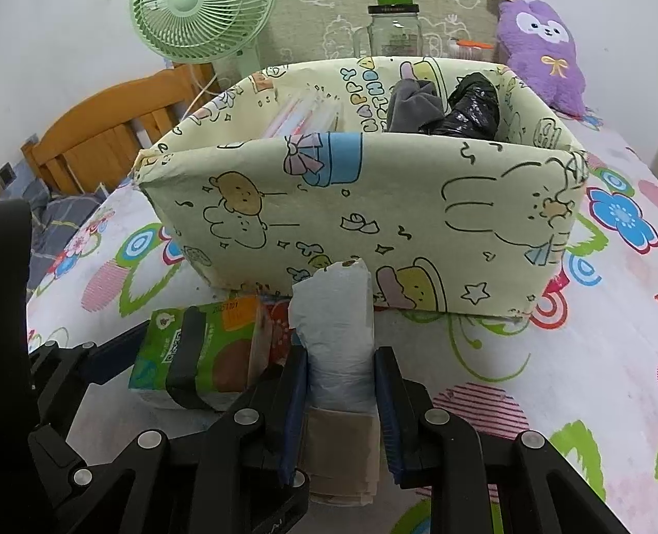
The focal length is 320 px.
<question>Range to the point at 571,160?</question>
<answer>About 3 inches</answer>
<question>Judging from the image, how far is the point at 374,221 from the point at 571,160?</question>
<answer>About 3 inches</answer>
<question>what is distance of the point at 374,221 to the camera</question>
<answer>About 5 inches</answer>
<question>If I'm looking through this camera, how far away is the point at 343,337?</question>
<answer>About 5 inches</answer>
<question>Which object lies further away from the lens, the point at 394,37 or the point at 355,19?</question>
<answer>The point at 355,19</answer>
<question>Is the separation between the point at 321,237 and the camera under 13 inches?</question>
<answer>Yes</answer>
